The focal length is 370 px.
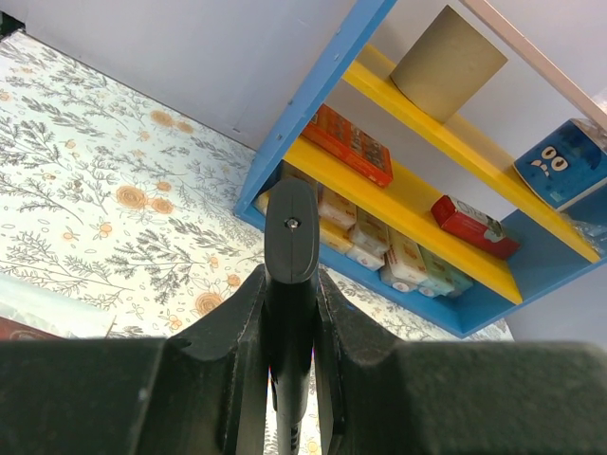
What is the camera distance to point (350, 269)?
64.4 cm

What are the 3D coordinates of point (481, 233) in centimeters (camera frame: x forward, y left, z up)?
(64.6, -32.4, -0.5)

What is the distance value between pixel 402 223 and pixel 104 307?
0.412 meters

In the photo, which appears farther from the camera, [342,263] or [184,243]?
[342,263]

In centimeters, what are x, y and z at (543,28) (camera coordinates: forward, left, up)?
(58.2, -39.3, 32.0)

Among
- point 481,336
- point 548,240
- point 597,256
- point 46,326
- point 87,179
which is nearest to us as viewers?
point 46,326

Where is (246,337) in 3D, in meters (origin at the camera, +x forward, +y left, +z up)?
(0.077, 0.010, -0.022)

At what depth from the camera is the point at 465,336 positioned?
71.6 cm

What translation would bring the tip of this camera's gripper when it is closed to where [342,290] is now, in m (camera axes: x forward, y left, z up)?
(0.469, -0.079, -0.081)

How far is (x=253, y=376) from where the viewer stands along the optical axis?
0.237ft

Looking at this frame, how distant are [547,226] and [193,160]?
549 millimetres

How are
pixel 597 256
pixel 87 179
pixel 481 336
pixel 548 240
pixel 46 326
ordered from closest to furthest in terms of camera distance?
pixel 46 326 < pixel 87 179 < pixel 597 256 < pixel 548 240 < pixel 481 336

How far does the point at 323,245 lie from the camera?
2.097 feet

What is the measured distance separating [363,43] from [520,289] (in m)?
0.517

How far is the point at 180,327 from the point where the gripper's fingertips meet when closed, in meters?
0.311

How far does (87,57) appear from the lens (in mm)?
616

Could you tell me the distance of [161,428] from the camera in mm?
34

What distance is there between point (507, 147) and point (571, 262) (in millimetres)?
274

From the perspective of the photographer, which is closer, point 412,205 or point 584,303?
point 412,205

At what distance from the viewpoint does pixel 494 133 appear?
733 mm

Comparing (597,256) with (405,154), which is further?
(405,154)

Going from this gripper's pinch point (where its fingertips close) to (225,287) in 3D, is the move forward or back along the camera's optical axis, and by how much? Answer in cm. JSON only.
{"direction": "forward", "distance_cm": 33.7}

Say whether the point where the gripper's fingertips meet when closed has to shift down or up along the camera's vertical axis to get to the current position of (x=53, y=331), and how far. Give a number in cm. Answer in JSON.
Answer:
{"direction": "down", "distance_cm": 6.1}

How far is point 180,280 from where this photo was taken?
17.97 inches

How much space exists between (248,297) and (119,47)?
0.663 metres

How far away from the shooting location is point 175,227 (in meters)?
0.502

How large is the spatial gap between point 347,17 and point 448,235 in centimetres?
37.5
